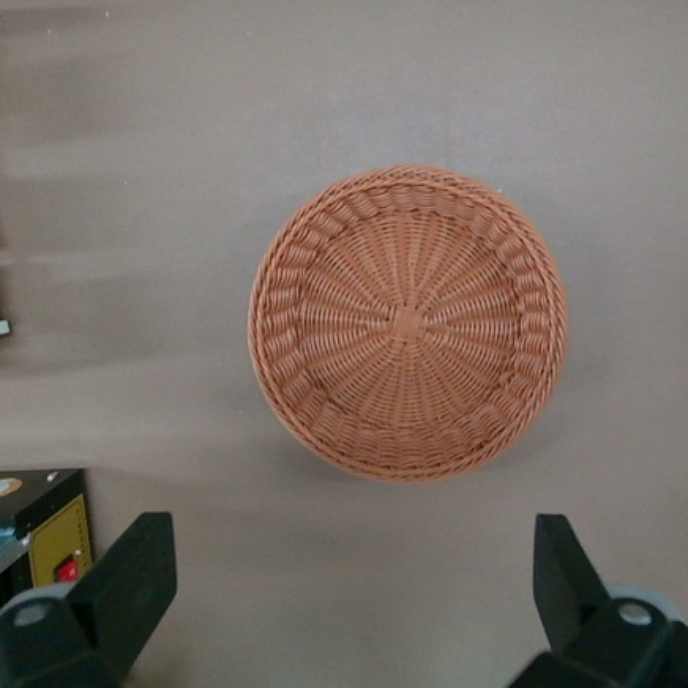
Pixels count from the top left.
Q1. What distance lies between the basket @ (407, 322) and the tips of the gripper? Round it. Say it as you would aloud.
A1. Forty-four centimetres.

